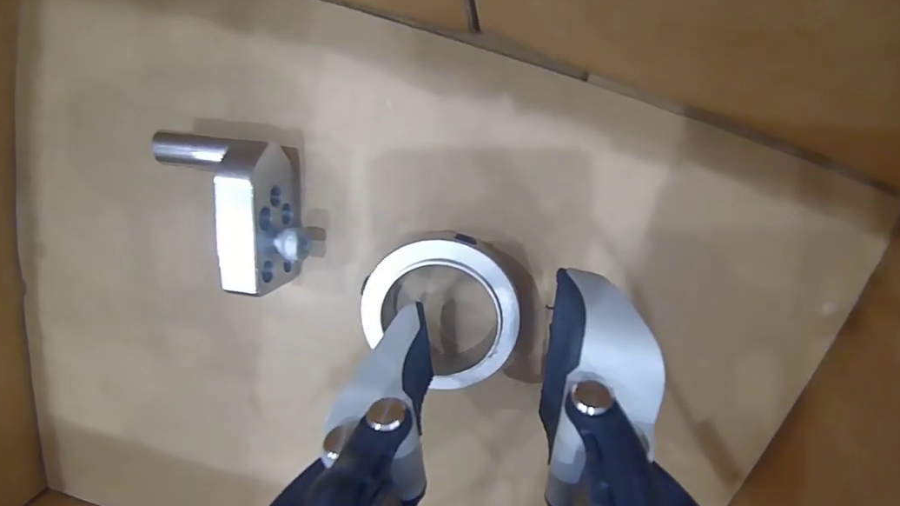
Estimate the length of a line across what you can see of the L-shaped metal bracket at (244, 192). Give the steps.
True span ≈ 4.4 cm
Opposite edges: (216, 137), (290, 280)
Span in pixels = √((290 - 216)² + (280 - 137)²) = 161 px
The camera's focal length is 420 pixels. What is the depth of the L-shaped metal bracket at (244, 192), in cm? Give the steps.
Depth = focal length × true span / span in pixels = 420 × 4.4 / 161 = 11.5 cm
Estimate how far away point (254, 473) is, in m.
0.170
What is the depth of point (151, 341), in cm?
15.0
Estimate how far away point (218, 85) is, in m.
0.120
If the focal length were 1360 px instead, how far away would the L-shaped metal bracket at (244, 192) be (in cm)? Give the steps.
Depth = focal length × true span / span in pixels = 1360 × 4.4 / 161 = 37.2 cm
